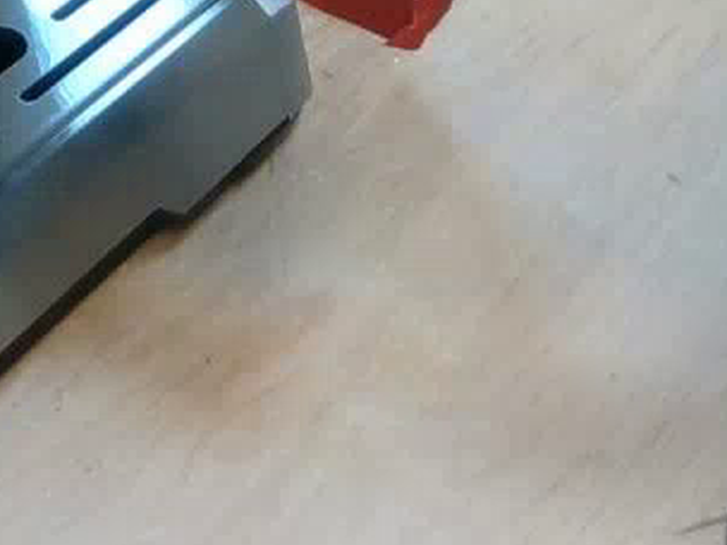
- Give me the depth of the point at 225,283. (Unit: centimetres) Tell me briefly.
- I'd estimate 42.1cm.
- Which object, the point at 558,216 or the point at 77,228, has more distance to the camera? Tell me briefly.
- The more distant is the point at 558,216.
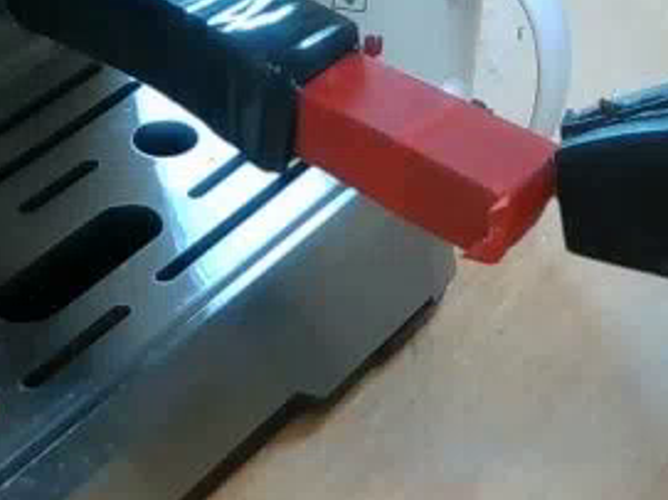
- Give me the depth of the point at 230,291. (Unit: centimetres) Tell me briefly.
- I'd estimate 38.7cm.
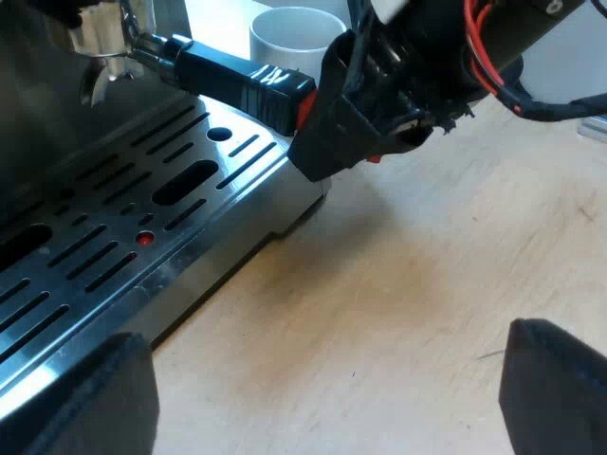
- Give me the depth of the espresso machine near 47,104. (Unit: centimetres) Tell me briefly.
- I'd estimate 36.3cm.
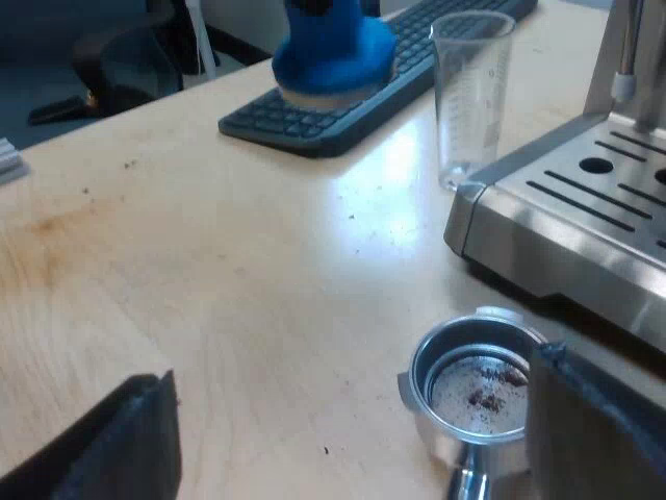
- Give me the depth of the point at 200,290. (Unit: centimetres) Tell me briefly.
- I'd estimate 40.6cm.
